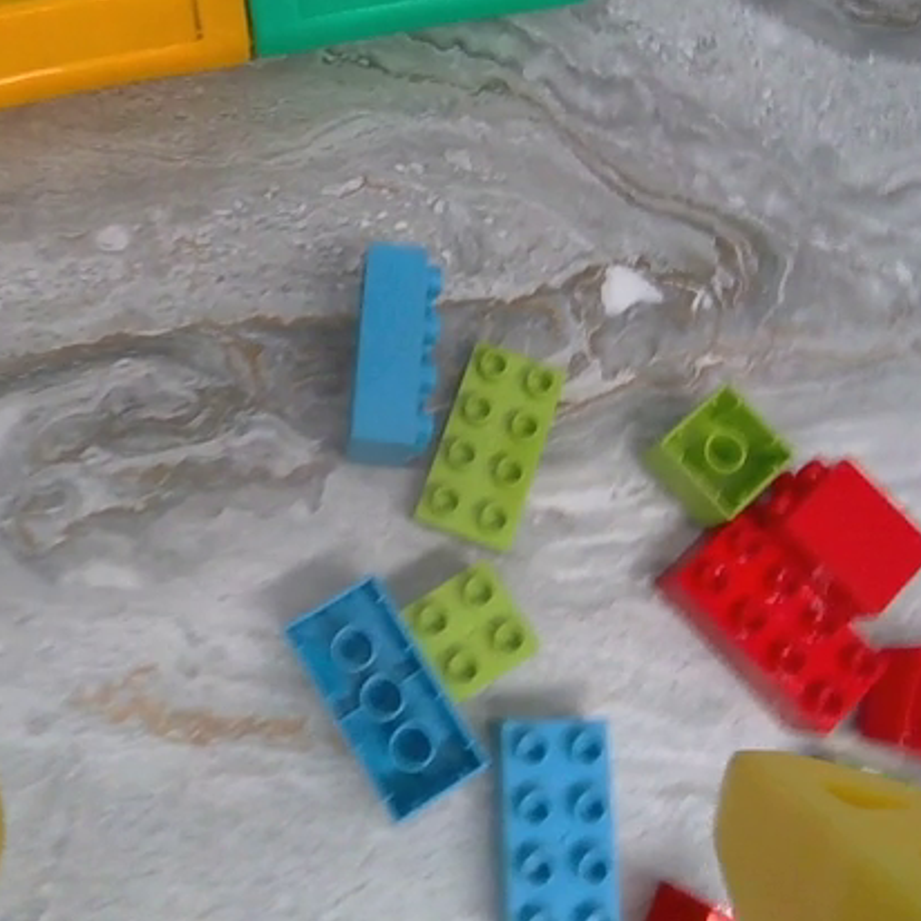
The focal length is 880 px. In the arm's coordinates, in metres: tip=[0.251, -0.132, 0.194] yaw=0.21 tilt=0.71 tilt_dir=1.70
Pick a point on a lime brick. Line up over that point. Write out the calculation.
Lime brick: at (470, 624)
Spot straight below the gripper: (316, 736)
Error right in the picture ≈ 0.046 m
Error up in the picture ≈ 0.032 m
Picture right, in the arm's axes = (cos(yaw), sin(yaw)) = (cos(0.21), sin(0.21)) = (0.978, 0.208)
Picture up, in the arm's axes = (-sin(yaw), cos(yaw)) = (-0.208, 0.978)
Move = error right * picture right + error up * picture up = 0.046 * (0.978, 0.208) + 0.032 * (-0.208, 0.978) = (0.038, 0.041) m
New position = tip + move = (0.251, -0.132) + (0.038, 0.041) = (0.289, -0.091) m
Distance to move = sqrt(0.038^2 + 0.041^2) = 0.056 m
Lined up already (within 0.02 m)? 0.056 >= 0.02, so no
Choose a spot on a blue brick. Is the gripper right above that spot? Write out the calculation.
Blue brick: at (385, 696)
Spot straight below the gripper: (316, 736)
Error right in the picture ≈ 0.020 m
Error up in the picture ≈ 0.012 m
Picture right, in the arm's axes = (cos(yaw), sin(yaw)) = (cos(0.21), sin(0.21)) = (0.978, 0.208)
Picture up, in the arm's axes = (-sin(yaw), cos(yaw)) = (-0.208, 0.978)
Move = error right * picture right + error up * picture up = 0.020 * (0.978, 0.208) + 0.012 * (-0.208, 0.978) = (0.017, 0.016) m
New position = tip + move = (0.251, -0.132) + (0.017, 0.016) = (0.268, -0.116) m
Distance to move = sqrt(0.017^2 + 0.016^2) = 0.023 m
Lined up (within 0.02 m)? 0.023 >= 0.02, so no
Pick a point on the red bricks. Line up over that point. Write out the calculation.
Red bricks: at (781, 606)
Spot straight below the gripper: (316, 736)
Error right in the picture ≈ 0.141 m
Error up in the picture ≈ 0.037 m
Picture right, in the arm's axes = (cos(yaw), sin(yaw)) = (cos(0.21), sin(0.21)) = (0.978, 0.208)
Picture up, in the arm's axes = (-sin(yaw), cos(yaw)) = (-0.208, 0.978)
Move = error right * picture right + error up * picture up = 0.141 * (0.978, 0.208) + 0.037 * (-0.208, 0.978) = (0.130, 0.066) m
New position = tip + move = (0.251, -0.132) + (0.130, 0.066) = (0.381, -0.066) m
Distance to move = sqrt(0.130^2 + 0.066^2) = 0.146 m
Lined up already (within 0.02 m)? 0.146 >= 0.02, so no
